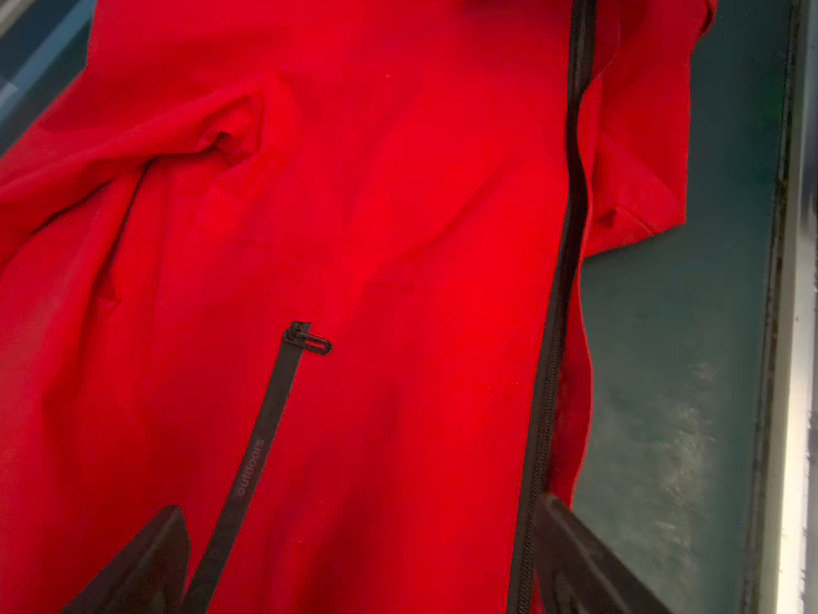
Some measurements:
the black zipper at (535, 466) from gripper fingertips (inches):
6.7
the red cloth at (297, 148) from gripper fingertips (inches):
10.7
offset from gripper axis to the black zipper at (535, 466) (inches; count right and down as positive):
[3.9, 3.9]
